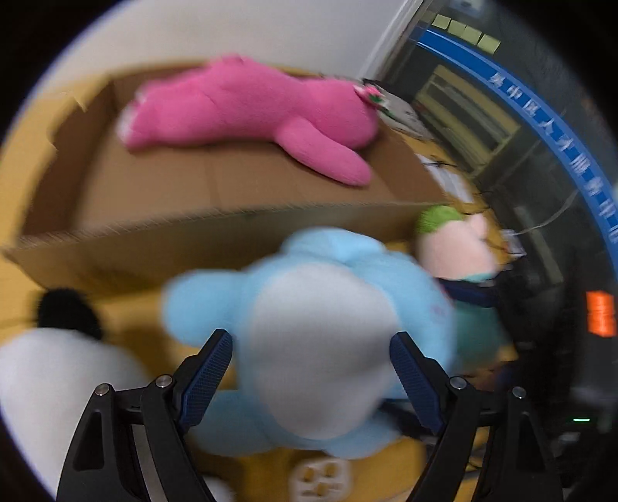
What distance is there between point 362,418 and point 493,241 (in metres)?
0.61

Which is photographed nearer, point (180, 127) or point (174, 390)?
point (174, 390)

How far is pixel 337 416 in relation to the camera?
0.10 meters

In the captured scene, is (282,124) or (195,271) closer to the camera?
(195,271)

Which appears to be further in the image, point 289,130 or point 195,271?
point 289,130

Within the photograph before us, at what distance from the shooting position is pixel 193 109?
204 mm

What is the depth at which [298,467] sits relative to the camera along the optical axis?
5.50 inches

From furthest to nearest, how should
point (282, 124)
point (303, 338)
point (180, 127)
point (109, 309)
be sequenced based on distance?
point (282, 124)
point (180, 127)
point (109, 309)
point (303, 338)

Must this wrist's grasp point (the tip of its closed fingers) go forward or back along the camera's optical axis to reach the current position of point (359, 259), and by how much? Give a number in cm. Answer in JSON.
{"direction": "forward", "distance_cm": 2.4}

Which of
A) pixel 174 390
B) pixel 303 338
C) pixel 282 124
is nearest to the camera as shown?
pixel 174 390

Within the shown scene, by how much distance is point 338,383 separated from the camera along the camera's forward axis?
106 mm

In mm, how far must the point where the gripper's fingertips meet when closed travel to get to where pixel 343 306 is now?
28

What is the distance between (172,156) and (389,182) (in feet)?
1.05

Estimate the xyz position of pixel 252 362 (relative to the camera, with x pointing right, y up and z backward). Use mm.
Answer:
(-28, -45, -105)

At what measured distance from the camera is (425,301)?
0.13 m

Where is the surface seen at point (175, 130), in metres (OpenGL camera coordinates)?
(-0.159, 0.160, -0.210)

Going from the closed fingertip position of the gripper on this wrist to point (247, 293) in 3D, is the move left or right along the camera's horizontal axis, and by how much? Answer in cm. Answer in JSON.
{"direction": "left", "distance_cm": 3.2}

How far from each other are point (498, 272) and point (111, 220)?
0.36m

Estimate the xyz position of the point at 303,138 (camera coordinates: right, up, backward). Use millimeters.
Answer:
(-10, 159, -262)

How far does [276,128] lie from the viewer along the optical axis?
0.26 m

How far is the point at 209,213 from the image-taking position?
0.411ft

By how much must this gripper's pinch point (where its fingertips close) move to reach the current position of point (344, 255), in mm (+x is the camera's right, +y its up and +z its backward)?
(24, 44, -37)

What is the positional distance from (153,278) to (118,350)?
2.66 inches

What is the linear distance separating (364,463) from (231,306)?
18.5cm

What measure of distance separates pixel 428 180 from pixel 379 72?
884 millimetres

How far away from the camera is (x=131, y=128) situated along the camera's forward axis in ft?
0.60

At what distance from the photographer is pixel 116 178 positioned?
18.8 cm
